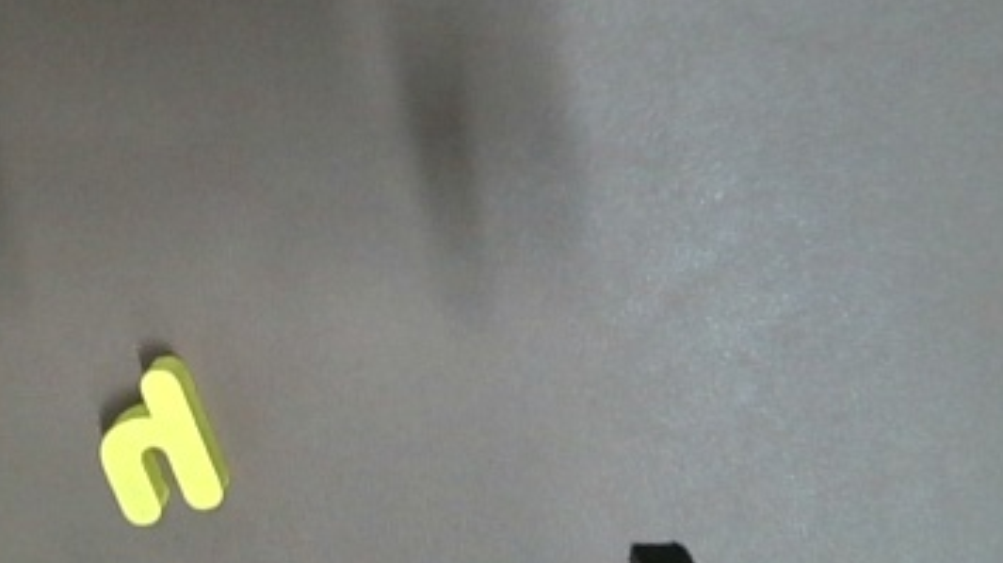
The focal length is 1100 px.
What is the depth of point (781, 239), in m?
0.22
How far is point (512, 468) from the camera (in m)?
0.23
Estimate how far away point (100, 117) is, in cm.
21.8
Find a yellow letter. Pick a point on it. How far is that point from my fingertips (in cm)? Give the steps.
Where the fingertips would meet: at (310, 561), depth ≈ 16.4 cm
Yellow letter: at (165, 425), depth ≈ 22.7 cm
Ahead = object depth − fingertip depth = 22.7 − 16.4 = 6.3 cm
Right of the fingertips ≈ -3.4 cm
Down from the fingertips ≈ -0.5 cm
Straight-line distance = √(ahead² + right² + down²) = √(6.3² + (-3.4)² + (-0.5)²) = 7.2 cm
